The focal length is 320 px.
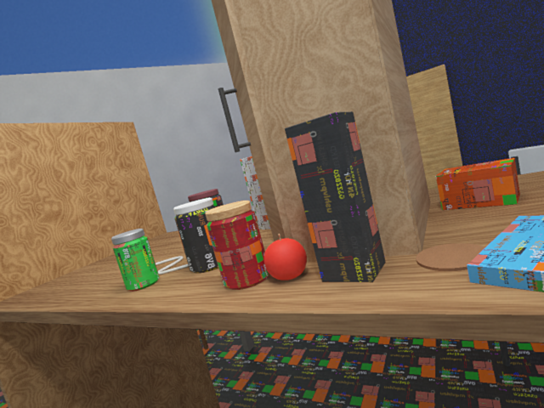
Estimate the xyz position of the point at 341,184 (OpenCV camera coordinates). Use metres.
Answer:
(0.086, -0.025, 0.403)

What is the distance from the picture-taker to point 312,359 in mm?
1736

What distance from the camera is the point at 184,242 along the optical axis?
0.646 m

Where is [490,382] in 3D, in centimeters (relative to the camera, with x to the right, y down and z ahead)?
(87.7, 71.7, 130.0)

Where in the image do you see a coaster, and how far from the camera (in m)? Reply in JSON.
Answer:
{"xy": [448, 257], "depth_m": 0.421}

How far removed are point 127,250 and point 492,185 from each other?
0.690 m

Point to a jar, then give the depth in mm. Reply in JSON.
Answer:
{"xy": [196, 235], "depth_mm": 631}

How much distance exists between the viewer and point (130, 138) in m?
1.308

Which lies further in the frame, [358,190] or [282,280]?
[282,280]

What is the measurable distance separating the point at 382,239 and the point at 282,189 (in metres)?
0.177

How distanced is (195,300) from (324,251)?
222 millimetres

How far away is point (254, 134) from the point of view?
58.1cm

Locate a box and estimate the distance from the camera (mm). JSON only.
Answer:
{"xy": [478, 185], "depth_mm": 602}

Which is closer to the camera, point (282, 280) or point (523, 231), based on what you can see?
point (523, 231)

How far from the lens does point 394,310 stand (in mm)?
336

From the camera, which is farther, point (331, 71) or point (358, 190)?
point (331, 71)

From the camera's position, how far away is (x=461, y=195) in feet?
2.051

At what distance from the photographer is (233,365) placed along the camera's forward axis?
186.5 centimetres

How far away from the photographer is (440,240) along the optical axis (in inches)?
19.59

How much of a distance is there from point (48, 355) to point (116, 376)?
0.821 ft
